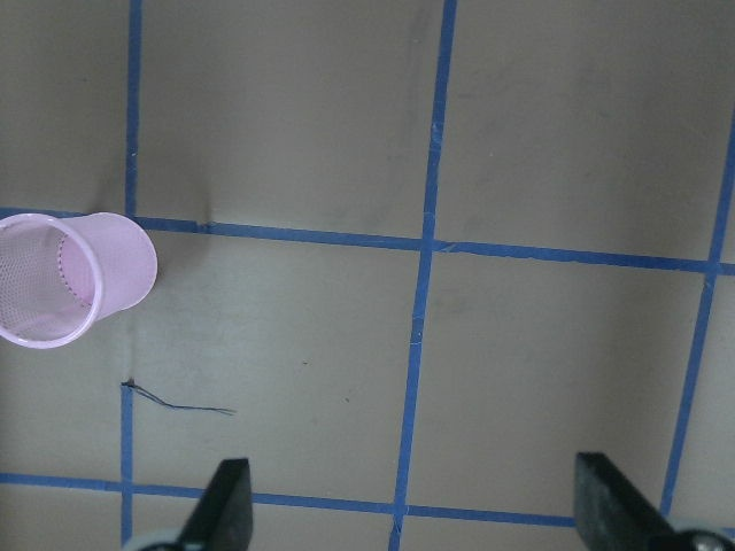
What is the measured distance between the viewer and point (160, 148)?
43.2cm

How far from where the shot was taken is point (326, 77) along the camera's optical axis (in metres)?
0.422

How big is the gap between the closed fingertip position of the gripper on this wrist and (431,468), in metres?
0.336

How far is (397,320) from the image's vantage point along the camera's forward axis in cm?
45.3

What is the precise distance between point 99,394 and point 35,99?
251 mm

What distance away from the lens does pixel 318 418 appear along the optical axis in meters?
0.467

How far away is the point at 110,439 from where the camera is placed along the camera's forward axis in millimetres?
473

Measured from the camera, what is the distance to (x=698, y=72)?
0.418m

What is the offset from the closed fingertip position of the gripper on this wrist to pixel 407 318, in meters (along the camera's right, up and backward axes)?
(0.020, 0.021, -0.292)

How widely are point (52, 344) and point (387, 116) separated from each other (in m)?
0.293

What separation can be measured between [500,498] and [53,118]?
49.7cm

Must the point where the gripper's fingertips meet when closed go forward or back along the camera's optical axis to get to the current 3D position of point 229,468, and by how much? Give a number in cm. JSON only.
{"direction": "back", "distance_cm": 2.3}

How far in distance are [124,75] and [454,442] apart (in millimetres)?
410

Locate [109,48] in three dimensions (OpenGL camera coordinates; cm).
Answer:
(-20.5, 17.9, -42.0)

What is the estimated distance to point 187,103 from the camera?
1.399 feet

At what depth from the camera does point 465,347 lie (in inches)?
17.94

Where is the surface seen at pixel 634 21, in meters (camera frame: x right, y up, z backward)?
(0.205, 0.198, -0.413)

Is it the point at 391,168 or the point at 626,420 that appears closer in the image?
the point at 391,168

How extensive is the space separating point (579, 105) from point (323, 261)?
24.0 cm

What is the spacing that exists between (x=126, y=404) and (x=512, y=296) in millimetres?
346

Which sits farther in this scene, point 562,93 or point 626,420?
point 626,420

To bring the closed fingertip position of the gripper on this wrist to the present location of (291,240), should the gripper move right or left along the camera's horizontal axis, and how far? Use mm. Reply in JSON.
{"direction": "left", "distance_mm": 77}

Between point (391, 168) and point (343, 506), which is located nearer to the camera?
point (391, 168)

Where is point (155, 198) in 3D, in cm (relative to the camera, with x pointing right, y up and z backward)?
(-17.6, 6.4, -43.8)

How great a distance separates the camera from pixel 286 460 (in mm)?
474
